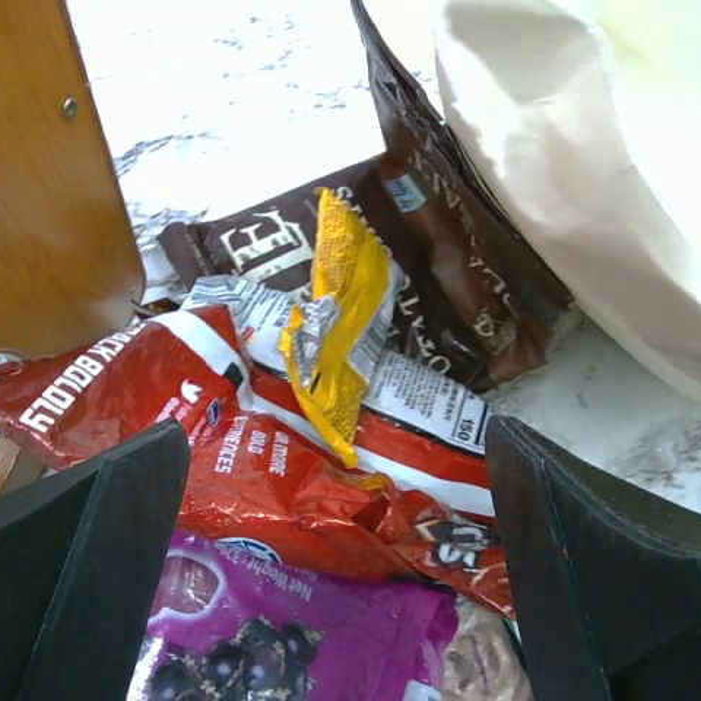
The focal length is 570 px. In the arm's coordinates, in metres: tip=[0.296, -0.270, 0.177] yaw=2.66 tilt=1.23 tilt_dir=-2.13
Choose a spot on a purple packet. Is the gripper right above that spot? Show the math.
Purple packet: pixel (246, 627)
Going straight down, the gripper lands at: (311, 459)
Gap right in the image: about -0.017 m
Gap up in the image: about -0.053 m
Image right, in the arm's axes = (cos(yaw), sin(yaw)) = (cos(2.66), sin(2.66)) = (-0.886, 0.463)
Image up, in the arm's axes = (-sin(yaw), cos(yaw)) = (-0.463, -0.886)
Move = gap right * image right + gap up * image up = -0.017 * (-0.886, 0.463) + (-0.053) * (-0.463, -0.886) = (0.040, 0.039) m
Target = tip + move = (0.296, -0.270) + (0.040, 0.039) = (0.336, -0.231) m
Distance to move = sqrt(0.040^2 + 0.039^2) = 0.056 m
Lined up (within 0.02 m)? 0.056 >= 0.02, so no
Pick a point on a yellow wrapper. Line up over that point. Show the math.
Yellow wrapper: pixel (333, 339)
Going straight down, the gripper lands at: (311, 459)
Gap right in the image: about 0.010 m
Gap up in the image: about 0.052 m
Image right, in the arm's axes = (cos(yaw), sin(yaw)) = (cos(2.66), sin(2.66)) = (-0.886, 0.463)
Image up, in the arm's axes = (-sin(yaw), cos(yaw)) = (-0.463, -0.886)
Move = gap right * image right + gap up * image up = 0.010 * (-0.886, 0.463) + 0.052 * (-0.463, -0.886) = (-0.033, -0.041) m
Target = tip + move = (0.296, -0.270) + (-0.033, -0.041) = (0.263, -0.311) m
Distance to move = sqrt((-0.033)^2 + (-0.041)^2) = 0.053 m
Lined up already (within 0.02 m)? 0.053 >= 0.02, so no
